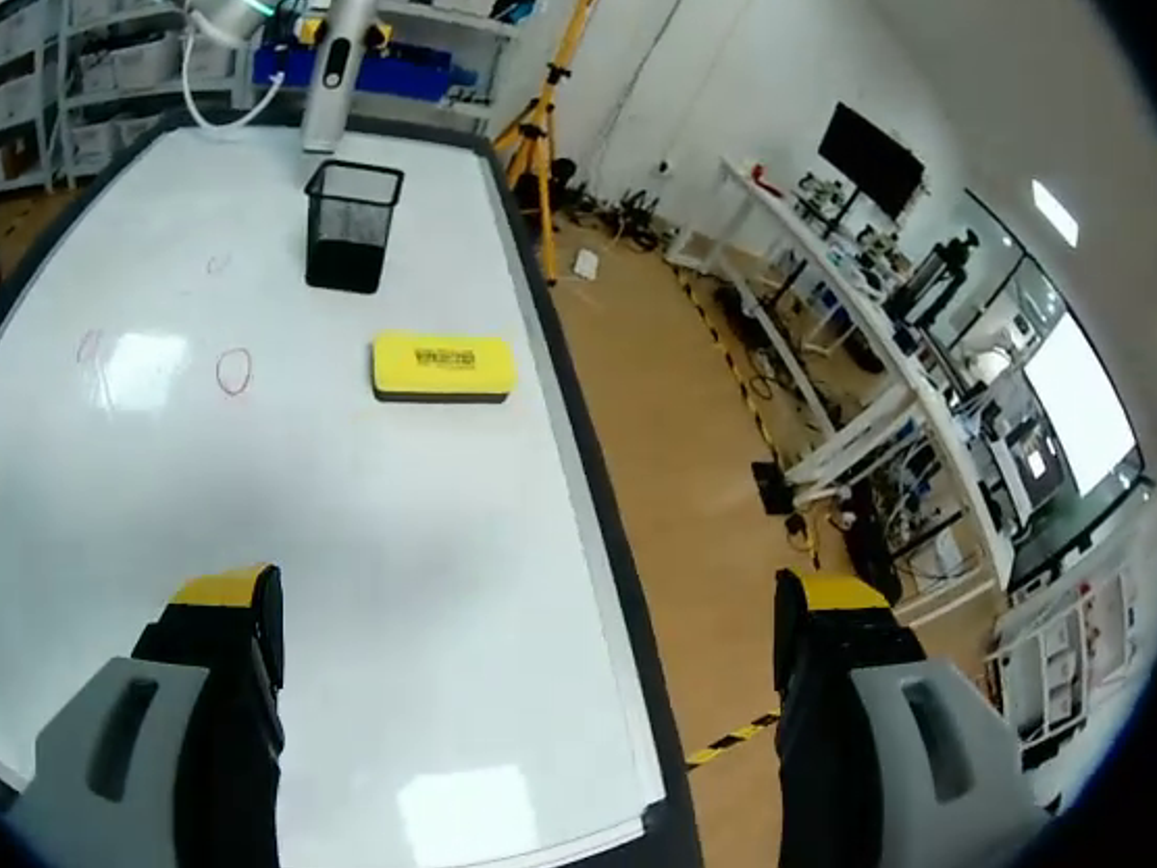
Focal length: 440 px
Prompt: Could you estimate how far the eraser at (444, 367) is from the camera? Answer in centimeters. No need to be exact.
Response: ~32 centimeters.

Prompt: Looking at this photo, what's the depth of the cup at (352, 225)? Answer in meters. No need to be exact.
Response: ~0.32 meters.

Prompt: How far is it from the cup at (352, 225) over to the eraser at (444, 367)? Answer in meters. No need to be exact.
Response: ~0.14 meters.

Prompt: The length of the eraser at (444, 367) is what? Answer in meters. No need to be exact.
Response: ~0.11 meters.

